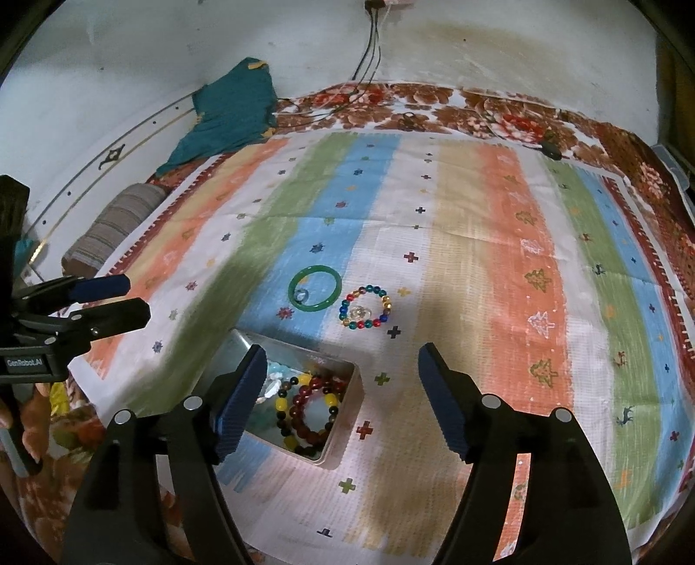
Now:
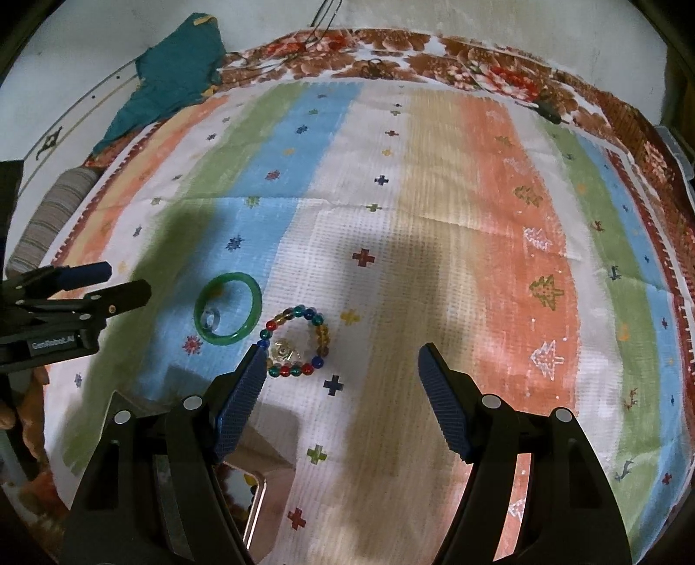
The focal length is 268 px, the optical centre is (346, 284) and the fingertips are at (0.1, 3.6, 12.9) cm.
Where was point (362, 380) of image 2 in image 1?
[413, 329]
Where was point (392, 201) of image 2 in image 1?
[429, 223]
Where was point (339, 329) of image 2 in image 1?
[397, 299]
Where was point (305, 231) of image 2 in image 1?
[371, 241]
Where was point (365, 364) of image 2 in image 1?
[415, 319]
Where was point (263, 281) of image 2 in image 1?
[342, 271]
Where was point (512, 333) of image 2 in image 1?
[513, 304]
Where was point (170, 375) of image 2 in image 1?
[265, 333]
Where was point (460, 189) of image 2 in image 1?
[476, 215]
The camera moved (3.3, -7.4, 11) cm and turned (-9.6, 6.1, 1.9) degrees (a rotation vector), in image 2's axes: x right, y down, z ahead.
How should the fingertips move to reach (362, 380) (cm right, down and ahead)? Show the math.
Same point in image 1: (413, 329)
Lens distortion: small
Corrected for the turn = (413, 329) rotated by (9.6, -6.1, -1.9) degrees = (383, 281)
Shift in y = 281 − 380 = -99 px
Pixels from centre = 281 − 284 = -3 px
Depth = (focal length × move down − pixels from centre × move ahead) / shift = (268 × (-7.4) − (-3) × 11) / (-99) = (-1983.2 − (-33)) / (-99) = -1950.2 / (-99) = 19.7 cm
Right of the camera ≈ 1.2 cm
Down from the camera ≈ 7.4 cm
Offset = (right, down, depth) − fingertips = (1.2, 7.4, 19.7) − (0.1, 3.6, 12.9) = (1.1, 3.8, 6.8) cm
Is that point where the fingertips would close? no
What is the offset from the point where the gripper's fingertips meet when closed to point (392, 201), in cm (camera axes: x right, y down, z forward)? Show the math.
Same point in image 1: (429, 223)
Lens distortion: small
Corrected for the turn = (429, 223) rotated by (9.6, -6.1, -1.9) degrees = (399, 173)
Shift in y = 173 − 201 = -28 px
Pixels from centre = 173 − 284 = -111 px
Depth = (focal length × move down − pixels from centre × move ahead) / shift = (268 × (-7.4) − (-111) × 11) / (-28) = (-1983.2 − (-1221)) / (-28) = -762.2 / (-28) = 27.2 cm
Right of the camera ≈ 4.9 cm
Down from the camera ≈ -8.7 cm
Offset = (right, down, depth) − fingertips = (4.9, -8.7, 27.2) − (0.1, 3.6, 12.9) = (4.8, -12.3, 14.3) cm
Is that point where the fingertips would close? no
